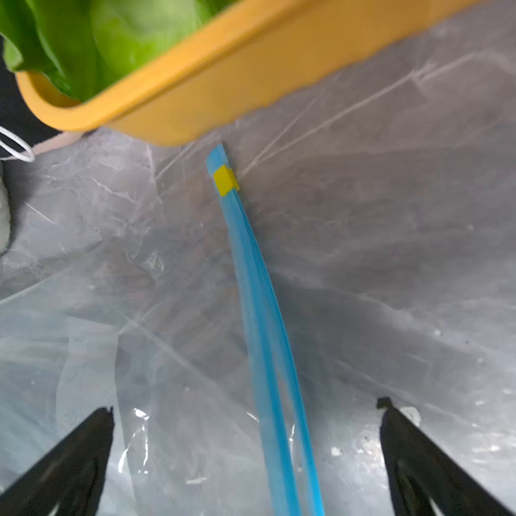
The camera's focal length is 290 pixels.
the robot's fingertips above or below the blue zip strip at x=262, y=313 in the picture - below
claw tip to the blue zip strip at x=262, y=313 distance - 6.2 centimeters
